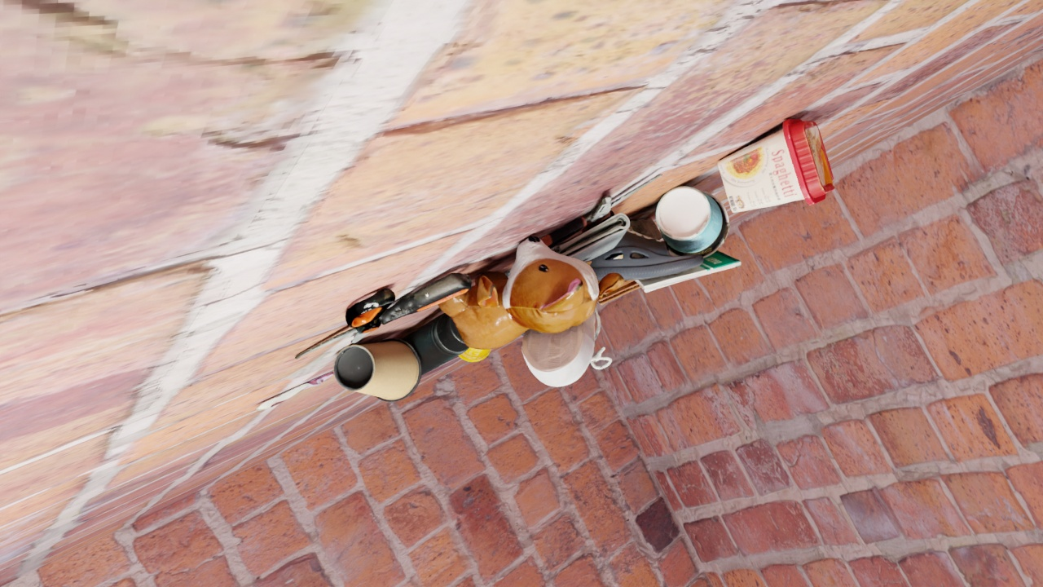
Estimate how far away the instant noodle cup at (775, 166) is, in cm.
102.3
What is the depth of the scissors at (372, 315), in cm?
82.2
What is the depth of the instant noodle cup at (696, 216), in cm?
112.2
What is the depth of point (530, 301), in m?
0.816
